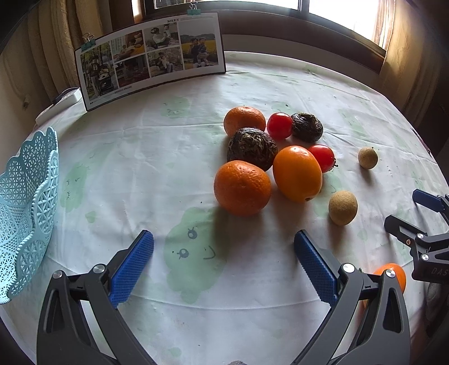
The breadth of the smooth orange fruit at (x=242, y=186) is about 4 cm.
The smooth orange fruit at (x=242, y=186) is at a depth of 10 cm.
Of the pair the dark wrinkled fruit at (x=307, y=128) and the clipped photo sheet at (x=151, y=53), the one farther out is the clipped photo sheet.
